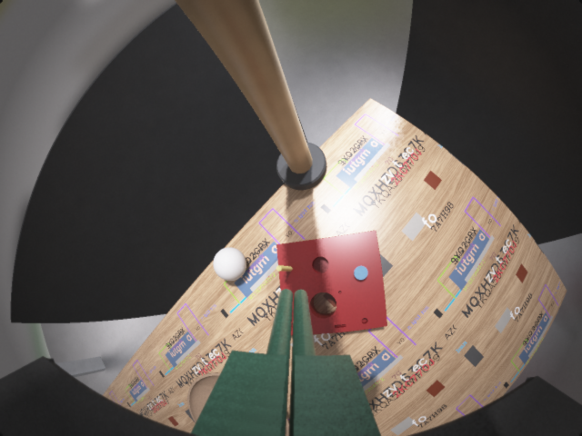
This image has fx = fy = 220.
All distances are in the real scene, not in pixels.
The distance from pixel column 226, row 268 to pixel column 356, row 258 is 20 centimeters.
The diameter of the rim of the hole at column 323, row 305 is 4 centimeters.
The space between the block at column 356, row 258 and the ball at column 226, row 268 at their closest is 6 centimeters.
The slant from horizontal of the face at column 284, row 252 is 0°.
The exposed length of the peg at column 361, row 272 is 1 centimeter.
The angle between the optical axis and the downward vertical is 20°.
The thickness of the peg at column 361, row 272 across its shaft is 2 centimeters.
